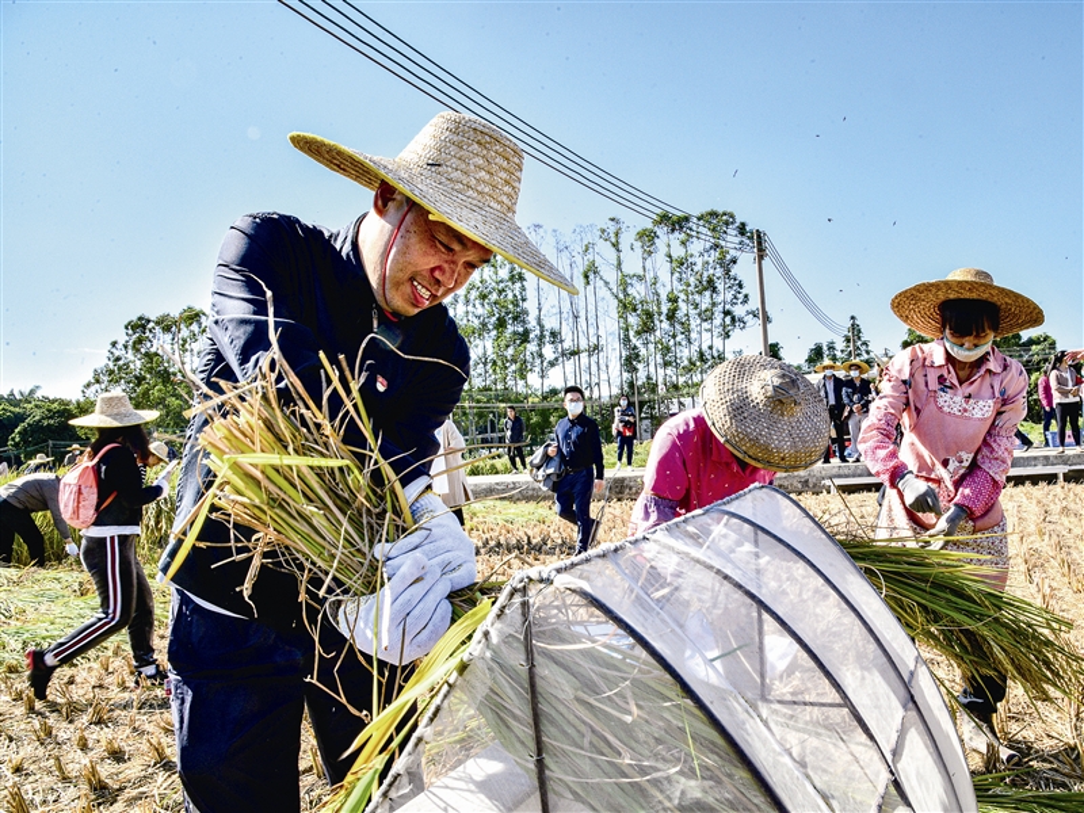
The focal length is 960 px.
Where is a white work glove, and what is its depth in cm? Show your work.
Location: (399, 614)
Edges: (350, 638), (449, 584)
Apparent size = sqrt((449 - 350)**2 + (638 - 584)**2) = 113 px
Physical size ~ 14.0 cm
Depth = focal length * physical size / apparent size = 960 * 14.0 / 113 = 118.9 cm
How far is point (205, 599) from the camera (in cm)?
137.9
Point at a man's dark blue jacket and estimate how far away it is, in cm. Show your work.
Location: (309, 328)
Edges: (236, 613), (358, 222)
Apparent size = sqrt((358 - 236)**2 + (613 - 222)**2) = 410 px
Physical size ~ 64.3 cm
Depth = focal length * physical size / apparent size = 960 * 64.3 / 410 = 150.6 cm
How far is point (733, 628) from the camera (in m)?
1.194
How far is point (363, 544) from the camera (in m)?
1.269
